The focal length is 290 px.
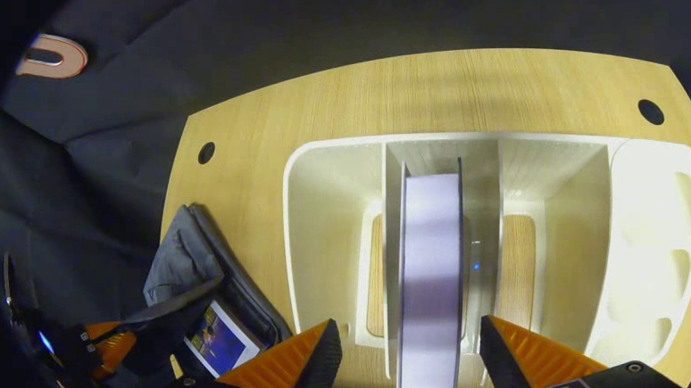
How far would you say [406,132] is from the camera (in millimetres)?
395

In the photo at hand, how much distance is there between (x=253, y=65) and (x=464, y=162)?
1.456 feet

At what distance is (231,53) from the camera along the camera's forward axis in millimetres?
411

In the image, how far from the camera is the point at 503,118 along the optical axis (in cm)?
33.8

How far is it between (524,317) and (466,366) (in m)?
0.099

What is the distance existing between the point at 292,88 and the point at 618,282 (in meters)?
0.589

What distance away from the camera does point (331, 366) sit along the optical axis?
0.377ft

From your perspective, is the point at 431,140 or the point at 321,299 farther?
the point at 321,299

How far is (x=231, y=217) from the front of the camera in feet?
1.650

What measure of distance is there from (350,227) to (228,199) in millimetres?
294

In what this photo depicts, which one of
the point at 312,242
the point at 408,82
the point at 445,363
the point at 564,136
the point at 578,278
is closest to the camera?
the point at 445,363

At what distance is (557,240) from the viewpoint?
238mm

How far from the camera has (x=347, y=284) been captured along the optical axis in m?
0.339

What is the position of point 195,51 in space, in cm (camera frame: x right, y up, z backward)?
(-26.7, 27.3, -38.2)

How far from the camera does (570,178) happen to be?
19.9 centimetres

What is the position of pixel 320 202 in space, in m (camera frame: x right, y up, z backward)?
(-0.024, -0.008, -0.273)

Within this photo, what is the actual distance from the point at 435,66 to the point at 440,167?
0.296 meters

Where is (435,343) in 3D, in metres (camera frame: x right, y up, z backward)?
(0.036, -0.073, -0.103)

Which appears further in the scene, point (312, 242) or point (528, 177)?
point (312, 242)

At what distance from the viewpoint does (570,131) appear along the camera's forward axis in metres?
0.292

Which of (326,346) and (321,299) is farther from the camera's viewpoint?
(321,299)

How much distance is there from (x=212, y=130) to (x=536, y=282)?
2.292 ft

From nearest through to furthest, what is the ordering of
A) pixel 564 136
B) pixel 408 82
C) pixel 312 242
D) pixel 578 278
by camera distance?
pixel 564 136
pixel 578 278
pixel 312 242
pixel 408 82
